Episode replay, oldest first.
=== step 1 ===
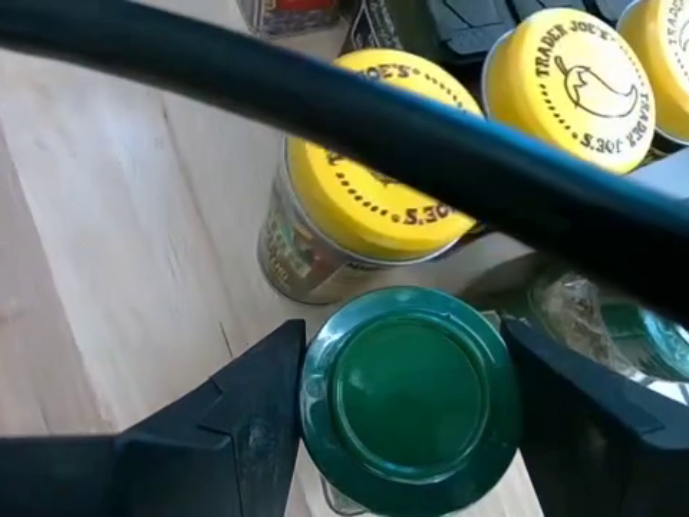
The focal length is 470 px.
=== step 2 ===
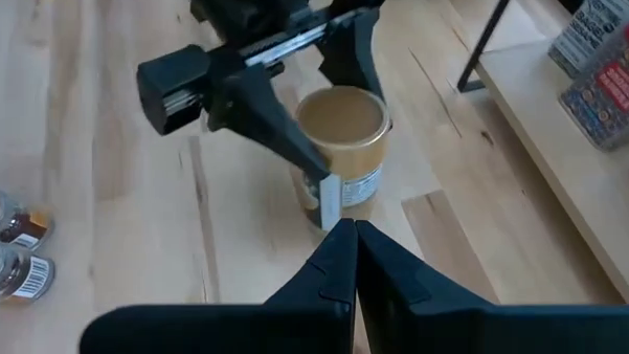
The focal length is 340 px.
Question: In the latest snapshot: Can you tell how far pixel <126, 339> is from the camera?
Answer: About 3.6 cm

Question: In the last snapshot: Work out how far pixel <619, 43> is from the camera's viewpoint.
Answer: About 24.3 cm

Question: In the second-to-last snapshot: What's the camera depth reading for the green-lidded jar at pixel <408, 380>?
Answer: About 8.7 cm

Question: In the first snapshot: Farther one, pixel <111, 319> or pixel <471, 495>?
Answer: Pixel <111, 319>

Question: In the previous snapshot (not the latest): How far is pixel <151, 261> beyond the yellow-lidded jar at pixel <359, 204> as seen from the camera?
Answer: About 13.4 cm

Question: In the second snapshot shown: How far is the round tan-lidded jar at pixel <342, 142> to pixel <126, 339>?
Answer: About 17.1 cm

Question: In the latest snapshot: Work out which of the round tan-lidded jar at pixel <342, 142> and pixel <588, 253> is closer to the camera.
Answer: The round tan-lidded jar at pixel <342, 142>

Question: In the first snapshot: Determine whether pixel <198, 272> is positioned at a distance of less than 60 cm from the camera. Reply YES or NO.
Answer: YES

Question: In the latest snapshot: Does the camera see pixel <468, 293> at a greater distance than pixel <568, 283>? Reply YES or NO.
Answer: NO

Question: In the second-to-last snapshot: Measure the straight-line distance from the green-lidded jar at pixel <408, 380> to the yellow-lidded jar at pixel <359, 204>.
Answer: About 3.7 cm

